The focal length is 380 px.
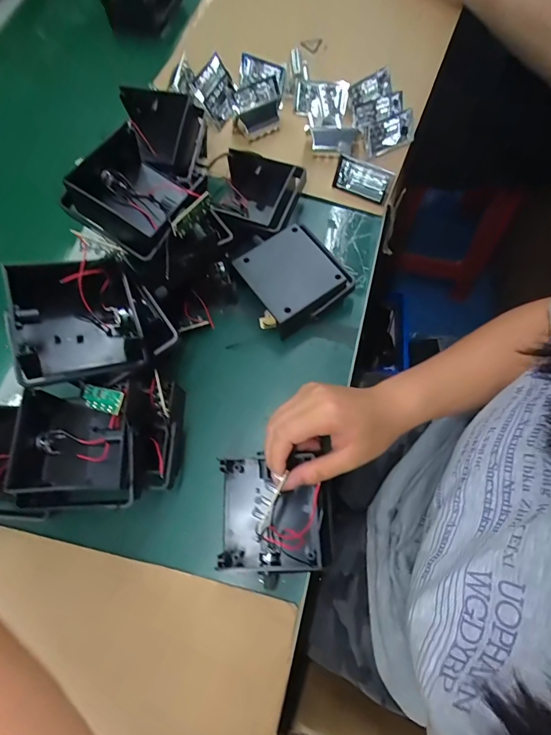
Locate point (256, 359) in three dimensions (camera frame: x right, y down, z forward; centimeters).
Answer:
(-1.9, -0.8, 38.5)

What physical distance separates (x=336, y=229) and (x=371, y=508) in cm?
33.9

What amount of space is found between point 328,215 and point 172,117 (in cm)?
19.8

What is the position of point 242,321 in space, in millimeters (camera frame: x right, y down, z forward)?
(-34, -48, 399)

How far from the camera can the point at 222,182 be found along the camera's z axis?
47.6cm

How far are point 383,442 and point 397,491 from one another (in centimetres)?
18.1

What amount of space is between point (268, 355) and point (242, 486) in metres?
0.13

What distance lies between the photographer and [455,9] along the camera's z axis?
1.851 ft

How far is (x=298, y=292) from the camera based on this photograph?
362 millimetres

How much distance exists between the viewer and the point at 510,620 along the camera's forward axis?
0.726 ft

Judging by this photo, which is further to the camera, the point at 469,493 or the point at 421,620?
the point at 469,493

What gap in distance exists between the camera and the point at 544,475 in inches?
9.68

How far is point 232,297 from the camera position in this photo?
16.12 inches

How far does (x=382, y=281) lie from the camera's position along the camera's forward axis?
1.11 meters

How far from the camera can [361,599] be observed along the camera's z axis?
44.9 cm

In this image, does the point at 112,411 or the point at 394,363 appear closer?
the point at 112,411

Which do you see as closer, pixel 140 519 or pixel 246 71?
pixel 140 519

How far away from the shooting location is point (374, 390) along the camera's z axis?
1.119 feet

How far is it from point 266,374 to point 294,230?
148 mm

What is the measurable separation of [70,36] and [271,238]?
67.5 cm

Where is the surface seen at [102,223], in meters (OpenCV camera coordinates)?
(-0.153, -0.127, 0.339)

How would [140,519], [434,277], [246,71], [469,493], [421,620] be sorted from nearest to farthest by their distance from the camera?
[421,620], [469,493], [140,519], [246,71], [434,277]

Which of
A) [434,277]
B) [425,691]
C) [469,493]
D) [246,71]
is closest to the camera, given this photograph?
[425,691]
